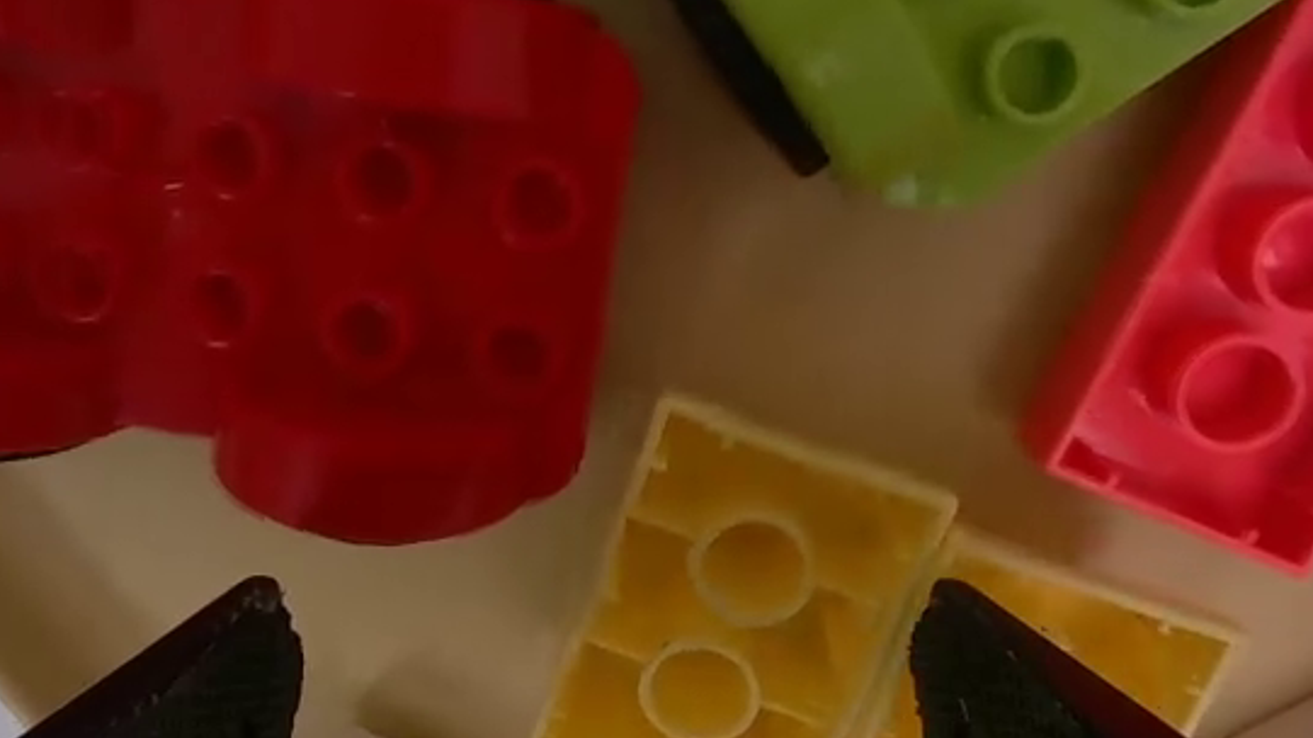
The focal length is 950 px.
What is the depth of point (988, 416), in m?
0.12
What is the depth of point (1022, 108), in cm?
9.1
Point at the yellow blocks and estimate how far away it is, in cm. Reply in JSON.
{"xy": [734, 634], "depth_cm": 10.4}
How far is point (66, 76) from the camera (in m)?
0.10
